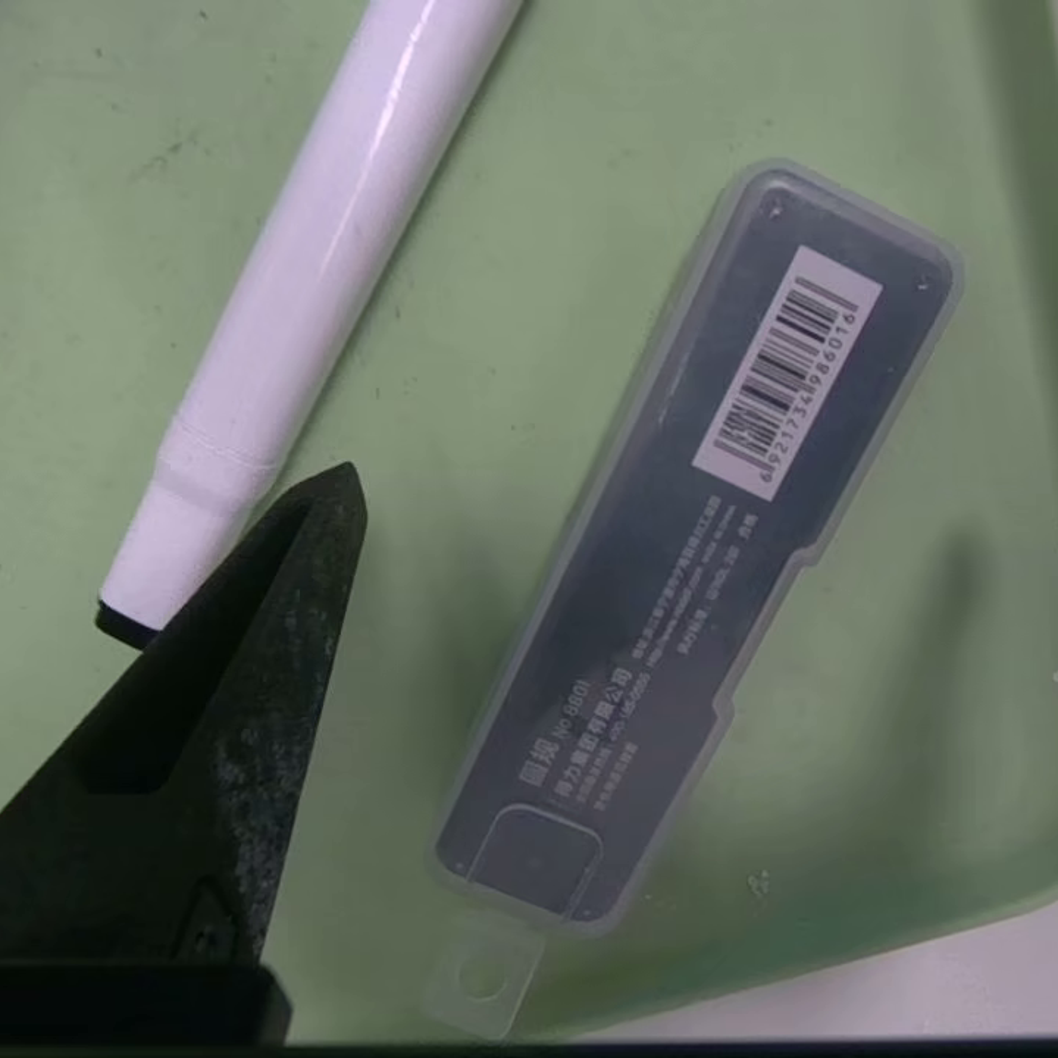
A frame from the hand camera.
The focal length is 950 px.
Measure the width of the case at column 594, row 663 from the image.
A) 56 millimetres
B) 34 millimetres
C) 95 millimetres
B) 34 millimetres
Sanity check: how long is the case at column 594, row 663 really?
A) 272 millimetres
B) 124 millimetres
B) 124 millimetres
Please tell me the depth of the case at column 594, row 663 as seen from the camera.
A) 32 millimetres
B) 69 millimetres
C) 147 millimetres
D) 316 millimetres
C) 147 millimetres
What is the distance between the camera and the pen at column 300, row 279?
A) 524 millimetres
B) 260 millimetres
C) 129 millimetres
C) 129 millimetres
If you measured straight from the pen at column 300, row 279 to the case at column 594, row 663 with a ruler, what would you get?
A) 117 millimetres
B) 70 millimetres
B) 70 millimetres
